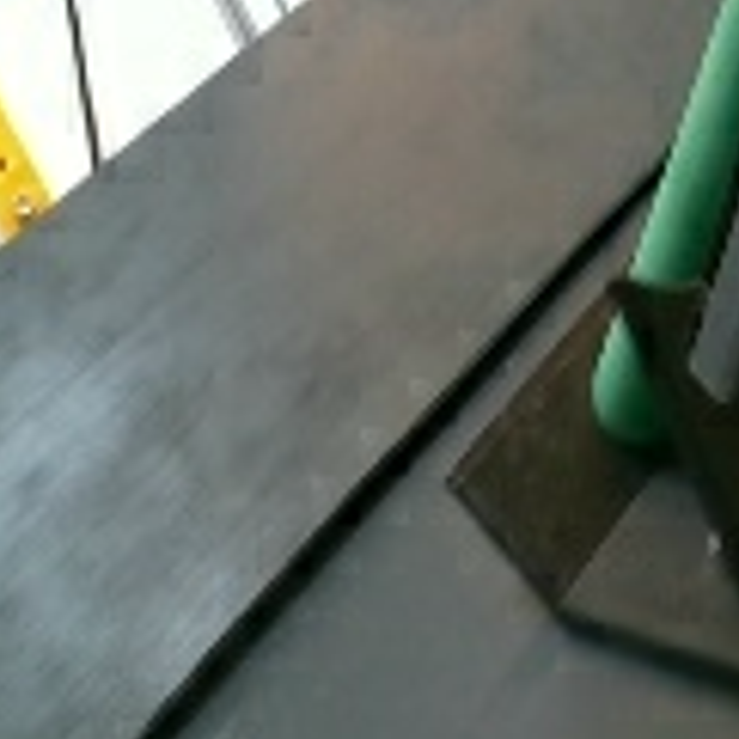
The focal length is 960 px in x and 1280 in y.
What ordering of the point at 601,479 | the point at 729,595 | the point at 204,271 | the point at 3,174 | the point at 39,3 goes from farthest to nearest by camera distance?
the point at 39,3 > the point at 3,174 > the point at 204,271 > the point at 601,479 > the point at 729,595

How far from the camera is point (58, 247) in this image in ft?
1.508

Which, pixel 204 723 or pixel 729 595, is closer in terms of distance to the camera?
pixel 729 595

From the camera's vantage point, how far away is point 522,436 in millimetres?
264

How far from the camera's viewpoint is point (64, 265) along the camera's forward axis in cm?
45.4

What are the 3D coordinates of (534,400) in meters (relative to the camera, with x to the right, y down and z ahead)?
(0.047, 0.006, 0.268)

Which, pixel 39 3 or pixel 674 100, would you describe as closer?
pixel 674 100

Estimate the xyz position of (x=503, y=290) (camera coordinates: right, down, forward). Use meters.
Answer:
(0.060, -0.027, 0.425)

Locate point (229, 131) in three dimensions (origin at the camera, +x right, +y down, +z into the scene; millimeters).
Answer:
(-70, -91, 486)

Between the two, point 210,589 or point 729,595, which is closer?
point 729,595

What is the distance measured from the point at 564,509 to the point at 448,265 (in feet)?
0.622

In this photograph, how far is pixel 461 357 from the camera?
409 millimetres

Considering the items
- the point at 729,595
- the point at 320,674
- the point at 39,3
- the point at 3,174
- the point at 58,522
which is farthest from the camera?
the point at 39,3

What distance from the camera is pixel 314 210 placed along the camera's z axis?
457 millimetres

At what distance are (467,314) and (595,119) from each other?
0.115 m

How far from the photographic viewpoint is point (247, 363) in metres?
0.418

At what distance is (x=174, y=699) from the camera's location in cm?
35.6

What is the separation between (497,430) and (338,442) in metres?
0.138

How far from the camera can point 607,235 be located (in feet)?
1.446

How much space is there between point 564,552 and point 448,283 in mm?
191

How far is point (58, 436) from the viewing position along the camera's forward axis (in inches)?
16.19

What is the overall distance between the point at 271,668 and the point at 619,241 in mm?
209

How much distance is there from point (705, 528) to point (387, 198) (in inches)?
10.08
